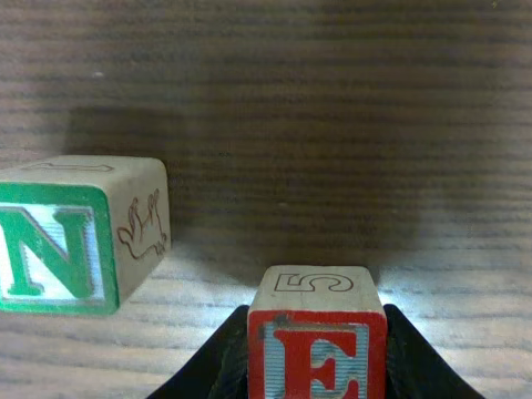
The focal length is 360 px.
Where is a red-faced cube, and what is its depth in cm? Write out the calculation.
Location: (318, 326)
Endpoints: (248, 332), (386, 332)
Size in pixels = 386 − 248 = 138 px
Actual size ≈ 2.8 cm
Depth = focal length × actual size ÷ size in pixels = 360 × 2.8 ÷ 138 = 7.3 cm
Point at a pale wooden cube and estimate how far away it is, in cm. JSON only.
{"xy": [67, 214], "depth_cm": 7.0}
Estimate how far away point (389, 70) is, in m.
0.09
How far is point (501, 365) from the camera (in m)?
0.12
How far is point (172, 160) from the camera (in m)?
0.10
